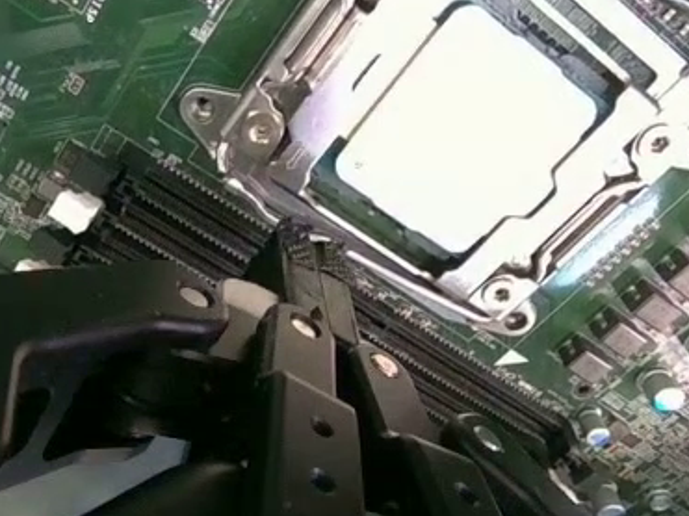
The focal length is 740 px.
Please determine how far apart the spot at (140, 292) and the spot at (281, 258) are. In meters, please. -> 0.046 m.
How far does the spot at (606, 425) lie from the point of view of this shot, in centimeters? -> 20.4 cm.
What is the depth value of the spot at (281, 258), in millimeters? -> 145 mm.
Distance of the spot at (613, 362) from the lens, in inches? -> 7.8 in.
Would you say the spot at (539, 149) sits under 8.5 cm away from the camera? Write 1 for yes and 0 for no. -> 0
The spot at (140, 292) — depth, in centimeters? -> 10.2 cm.
